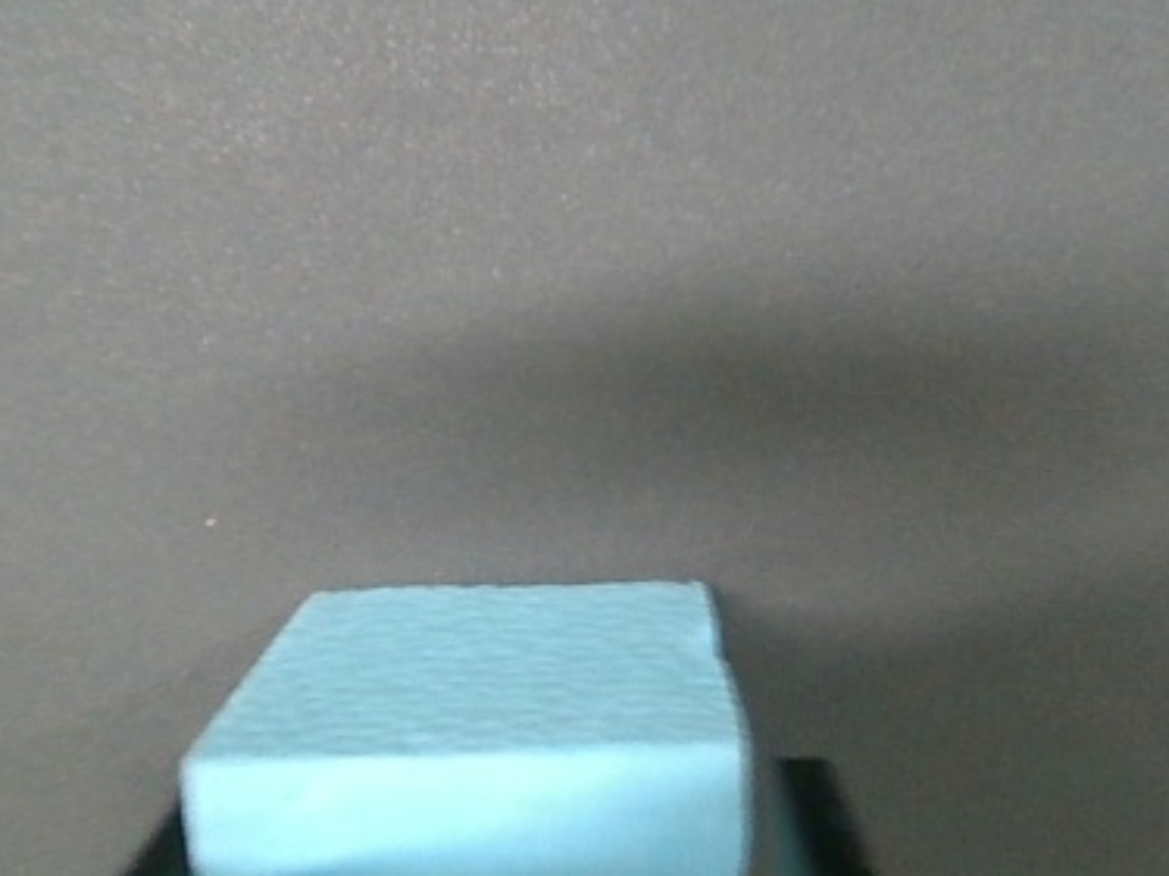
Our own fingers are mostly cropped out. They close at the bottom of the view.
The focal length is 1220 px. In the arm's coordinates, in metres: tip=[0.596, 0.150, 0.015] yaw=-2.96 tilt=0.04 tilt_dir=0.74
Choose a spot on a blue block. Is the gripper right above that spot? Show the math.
Blue block: pixel (470, 846)
Going straight down, the gripper lands at: (521, 866)
Gap right in the picture ≈ 0.000 m
Gap up in the picture ≈ 0.024 m
Picture right, in the arm's axes = (cos(yaw), sin(yaw)) = (cos(-2.96), sin(-2.96)) = (-0.984, -0.181)
Picture up, in the arm's axes = (-sin(yaw), cos(yaw)) = (0.181, -0.984)
Move = gap right × picture right + gap up × picture up = 0.000 × (-0.984, -0.181) + 0.024 × (0.181, -0.984) = (0.004, -0.024) m
New position = tip + move = (0.596, 0.150) + (0.004, -0.024) = (0.600, 0.126) m
Distance to move = √(0.004² + (-0.024)²) = 0.024 m
Lined up (within 0.02 m)? 0.024 ≥ 0.02, so no
